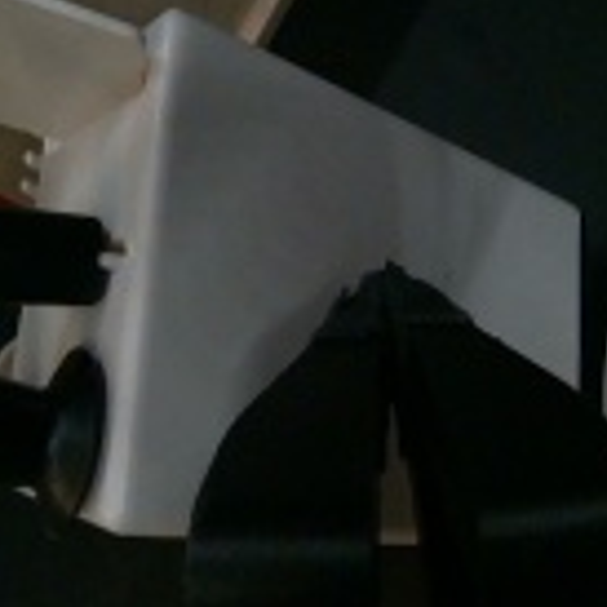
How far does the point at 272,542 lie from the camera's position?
0.074m

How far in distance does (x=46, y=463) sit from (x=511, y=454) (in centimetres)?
7.1

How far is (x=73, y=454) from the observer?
0.363 feet

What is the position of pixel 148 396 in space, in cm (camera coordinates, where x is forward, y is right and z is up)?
(11.2, -2.4, -1.1)

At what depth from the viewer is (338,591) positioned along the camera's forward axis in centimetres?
7.3

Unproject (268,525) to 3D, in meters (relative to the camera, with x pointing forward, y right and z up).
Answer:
(0.075, -0.004, -0.017)

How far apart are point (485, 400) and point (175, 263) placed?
0.053 meters

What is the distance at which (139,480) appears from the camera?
110mm

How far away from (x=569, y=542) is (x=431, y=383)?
0.031 metres

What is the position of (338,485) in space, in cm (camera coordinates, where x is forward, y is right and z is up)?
(8.0, 0.4, -1.5)

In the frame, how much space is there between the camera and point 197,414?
0.116 metres

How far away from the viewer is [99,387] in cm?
11.3

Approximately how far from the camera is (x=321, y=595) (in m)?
0.073

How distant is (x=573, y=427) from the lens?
0.085 m

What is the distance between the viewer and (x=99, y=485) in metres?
0.111
